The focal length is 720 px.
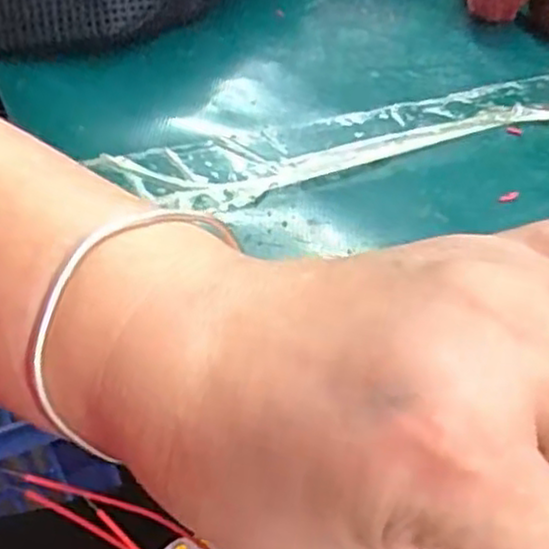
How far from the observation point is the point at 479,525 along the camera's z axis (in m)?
0.122

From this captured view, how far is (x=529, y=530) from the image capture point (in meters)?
0.123

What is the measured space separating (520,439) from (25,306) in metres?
0.119

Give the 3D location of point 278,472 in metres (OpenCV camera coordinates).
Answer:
(0.001, 0.037, 0.134)

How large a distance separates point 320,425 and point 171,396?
41 millimetres

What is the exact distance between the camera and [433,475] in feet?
0.398

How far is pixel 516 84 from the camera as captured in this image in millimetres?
375

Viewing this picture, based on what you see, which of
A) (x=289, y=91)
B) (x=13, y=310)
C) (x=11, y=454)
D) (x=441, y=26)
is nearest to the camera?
(x=13, y=310)

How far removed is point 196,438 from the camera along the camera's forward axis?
149 millimetres

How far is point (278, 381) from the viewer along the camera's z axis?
14.1cm

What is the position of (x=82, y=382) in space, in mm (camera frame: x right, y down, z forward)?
(-45, 26, 175)

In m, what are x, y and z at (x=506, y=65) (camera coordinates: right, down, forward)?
(0.127, -0.114, 0.391)

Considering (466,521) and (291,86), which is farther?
(291,86)

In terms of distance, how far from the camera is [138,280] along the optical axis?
0.179 meters

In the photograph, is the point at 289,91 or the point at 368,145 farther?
the point at 289,91

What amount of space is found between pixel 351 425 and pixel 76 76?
30.0 centimetres

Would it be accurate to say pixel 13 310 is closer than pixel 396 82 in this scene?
Yes

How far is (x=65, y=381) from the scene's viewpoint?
6.97 inches

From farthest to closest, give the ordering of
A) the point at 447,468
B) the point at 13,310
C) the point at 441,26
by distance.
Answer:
the point at 441,26 > the point at 13,310 > the point at 447,468

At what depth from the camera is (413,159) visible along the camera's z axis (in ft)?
1.064

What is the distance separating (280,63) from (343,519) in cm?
29.6

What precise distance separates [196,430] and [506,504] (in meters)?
0.064

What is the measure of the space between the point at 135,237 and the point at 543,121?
0.237m
